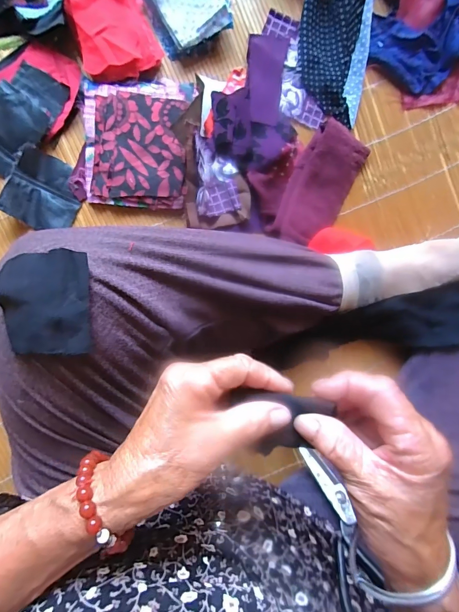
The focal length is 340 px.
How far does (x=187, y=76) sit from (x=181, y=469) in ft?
1.28

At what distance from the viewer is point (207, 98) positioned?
37.3 centimetres

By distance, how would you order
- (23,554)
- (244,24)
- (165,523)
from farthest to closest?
(244,24) → (165,523) → (23,554)

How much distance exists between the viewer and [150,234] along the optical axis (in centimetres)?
27.0

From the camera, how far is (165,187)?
358mm

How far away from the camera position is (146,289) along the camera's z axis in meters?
0.24

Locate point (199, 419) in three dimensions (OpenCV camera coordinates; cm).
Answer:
(-1.7, 6.4, 19.0)

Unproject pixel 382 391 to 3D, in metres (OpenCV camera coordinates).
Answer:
(0.087, 0.049, 0.191)

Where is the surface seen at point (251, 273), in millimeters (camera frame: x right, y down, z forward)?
(20, -29, 301)

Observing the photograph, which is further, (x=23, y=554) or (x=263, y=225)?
(x=263, y=225)

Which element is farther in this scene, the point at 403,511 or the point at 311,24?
the point at 311,24

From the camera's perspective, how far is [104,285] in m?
0.22

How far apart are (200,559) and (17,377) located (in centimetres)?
18.0

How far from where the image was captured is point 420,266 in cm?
36.9

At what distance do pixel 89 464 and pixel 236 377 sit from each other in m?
0.10

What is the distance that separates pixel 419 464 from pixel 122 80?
16.19 inches

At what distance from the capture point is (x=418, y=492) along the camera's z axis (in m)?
0.18

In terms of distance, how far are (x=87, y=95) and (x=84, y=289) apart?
9.71 inches

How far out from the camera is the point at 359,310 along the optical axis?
0.38 m

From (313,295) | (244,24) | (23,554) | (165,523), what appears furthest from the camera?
(244,24)

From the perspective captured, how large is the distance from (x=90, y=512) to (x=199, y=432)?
0.215 ft

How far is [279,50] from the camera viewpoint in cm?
37.3

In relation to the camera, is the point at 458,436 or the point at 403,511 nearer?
the point at 403,511
